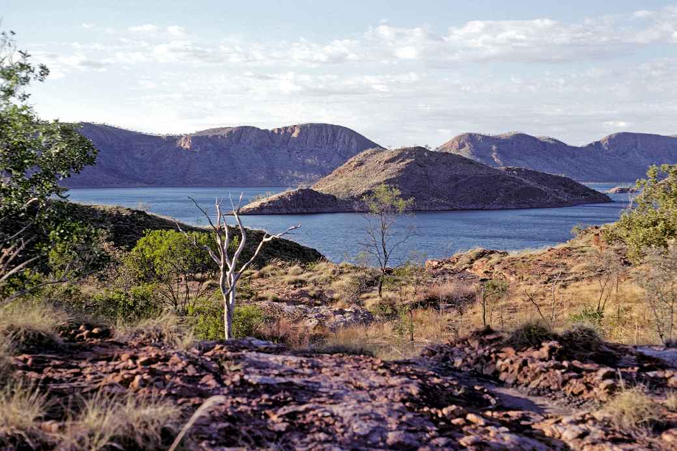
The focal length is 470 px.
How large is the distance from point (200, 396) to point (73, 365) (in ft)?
5.44

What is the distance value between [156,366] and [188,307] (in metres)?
7.33

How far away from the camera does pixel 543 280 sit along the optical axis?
20750mm

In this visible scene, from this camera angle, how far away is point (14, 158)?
8.66 meters

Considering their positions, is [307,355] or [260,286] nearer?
[307,355]

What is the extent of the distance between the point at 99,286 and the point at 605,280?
18766mm

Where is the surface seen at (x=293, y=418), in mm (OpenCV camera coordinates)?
(-434, 1853, 4480)

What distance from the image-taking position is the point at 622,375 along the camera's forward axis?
20.4 feet

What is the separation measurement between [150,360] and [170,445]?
188 cm

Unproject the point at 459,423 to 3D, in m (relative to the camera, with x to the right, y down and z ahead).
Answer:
(1.23, 2.02, 4.75)

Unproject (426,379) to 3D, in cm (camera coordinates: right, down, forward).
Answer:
(112, 196, 596)

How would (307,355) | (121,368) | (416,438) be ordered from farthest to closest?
1. (307,355)
2. (121,368)
3. (416,438)

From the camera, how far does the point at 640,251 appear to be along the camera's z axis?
17.2 meters

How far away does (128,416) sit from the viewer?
3666 millimetres

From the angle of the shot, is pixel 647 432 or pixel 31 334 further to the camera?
pixel 31 334

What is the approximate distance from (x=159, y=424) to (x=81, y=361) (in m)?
2.27

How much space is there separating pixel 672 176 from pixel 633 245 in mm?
2846

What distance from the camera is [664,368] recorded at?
6.52m

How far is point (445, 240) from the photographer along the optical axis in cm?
6384

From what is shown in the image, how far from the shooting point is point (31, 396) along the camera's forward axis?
3998mm

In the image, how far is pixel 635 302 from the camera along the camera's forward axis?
15.1 m

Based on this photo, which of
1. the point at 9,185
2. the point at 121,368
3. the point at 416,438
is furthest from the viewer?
the point at 9,185

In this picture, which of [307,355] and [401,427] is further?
[307,355]
